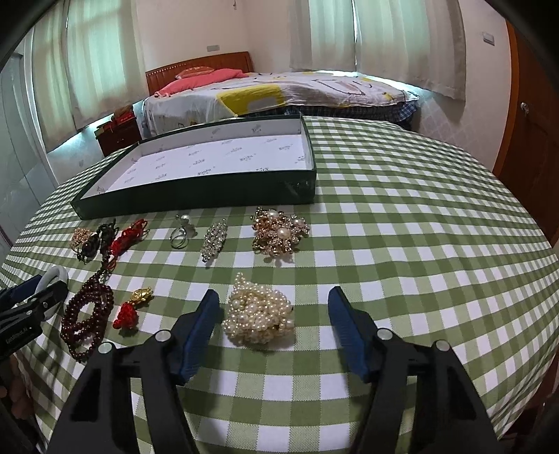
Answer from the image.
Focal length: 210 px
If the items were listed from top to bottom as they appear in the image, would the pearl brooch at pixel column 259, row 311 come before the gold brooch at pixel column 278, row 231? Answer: No.
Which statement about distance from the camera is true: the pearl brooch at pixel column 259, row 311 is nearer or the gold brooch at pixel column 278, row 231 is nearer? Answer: The pearl brooch is nearer.
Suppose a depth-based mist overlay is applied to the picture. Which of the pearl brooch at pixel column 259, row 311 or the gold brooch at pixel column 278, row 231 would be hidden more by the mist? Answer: The gold brooch.
